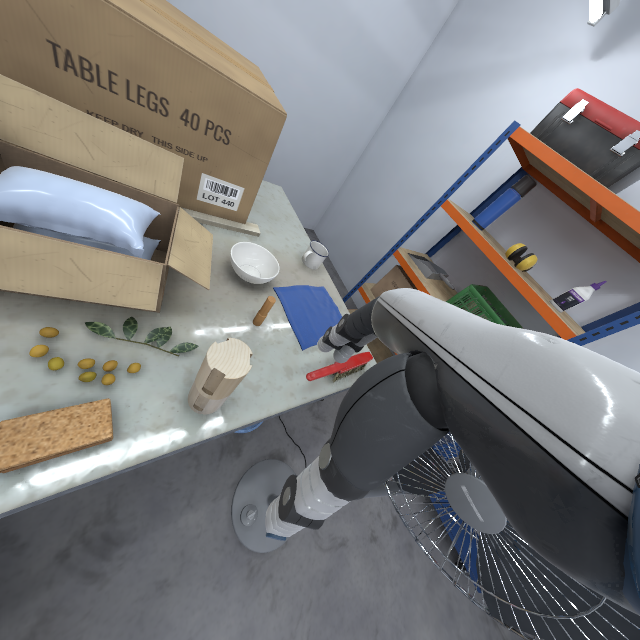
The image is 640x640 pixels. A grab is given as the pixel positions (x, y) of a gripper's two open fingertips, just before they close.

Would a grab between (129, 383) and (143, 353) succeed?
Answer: Yes

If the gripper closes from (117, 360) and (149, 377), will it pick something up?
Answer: No

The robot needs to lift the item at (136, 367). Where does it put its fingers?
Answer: [[125, 364], [144, 371]]

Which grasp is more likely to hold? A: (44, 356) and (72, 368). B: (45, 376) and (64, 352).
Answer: B

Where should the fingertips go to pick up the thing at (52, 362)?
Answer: [[38, 383], [70, 346]]

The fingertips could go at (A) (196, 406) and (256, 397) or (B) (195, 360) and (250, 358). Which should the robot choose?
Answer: B

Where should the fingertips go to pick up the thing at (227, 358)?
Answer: [[199, 352], [250, 378]]

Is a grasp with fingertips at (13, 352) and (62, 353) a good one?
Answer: Yes

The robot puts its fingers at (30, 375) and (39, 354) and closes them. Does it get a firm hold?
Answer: No

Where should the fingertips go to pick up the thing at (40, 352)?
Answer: [[19, 358], [59, 346]]

